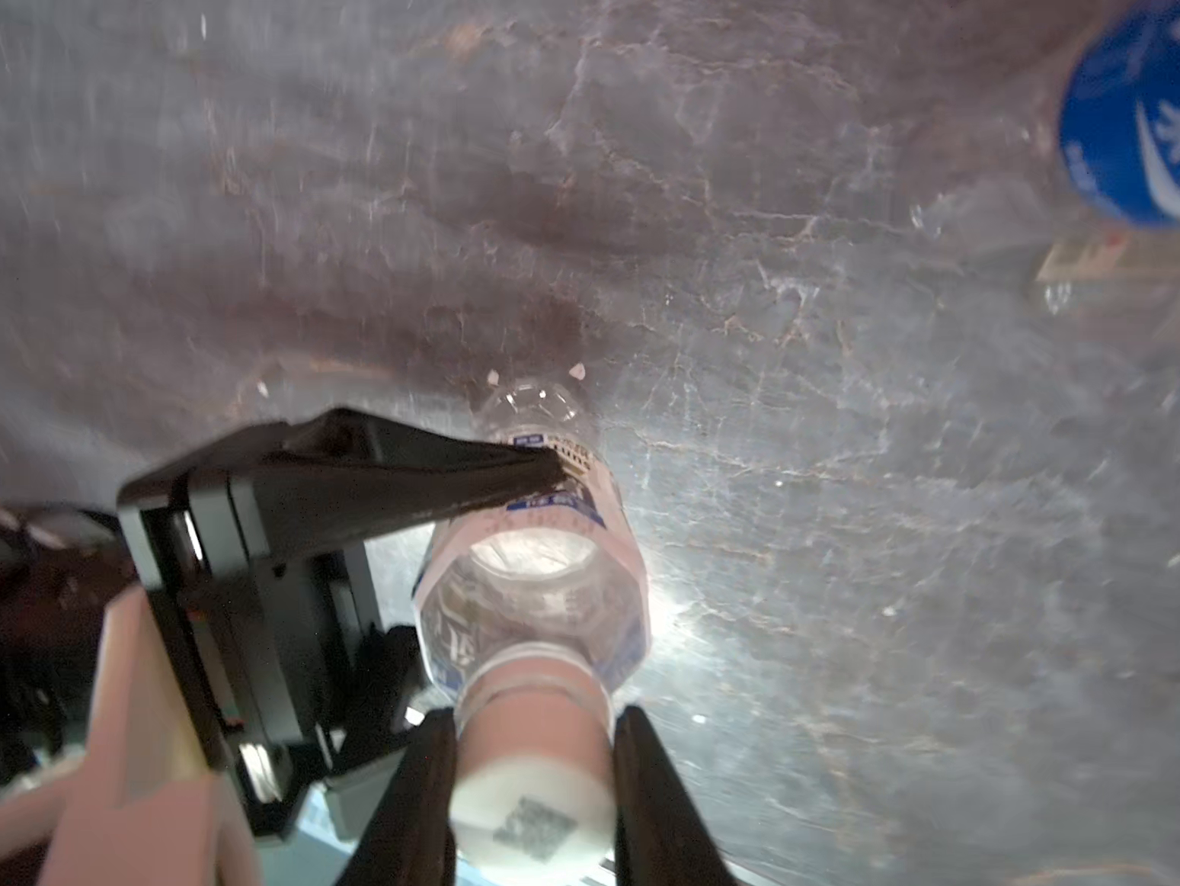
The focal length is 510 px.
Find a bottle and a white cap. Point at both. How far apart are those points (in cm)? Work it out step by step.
Bottle: at (538, 675), depth: about 9.1 cm
White cap: at (534, 805), depth: about 8.0 cm
Offset in the image plane: about 1.5 cm
Depth offset = 9.1 - 8.0 = 1.1 cm
Straight-line distance = sqrt(offset in the image plane^2 + depth offset^2) = sqrt(1.5^2 + 1.1^2) = 1.9 cm
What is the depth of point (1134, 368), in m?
0.254
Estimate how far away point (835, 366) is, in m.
0.271
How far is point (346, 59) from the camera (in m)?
0.268
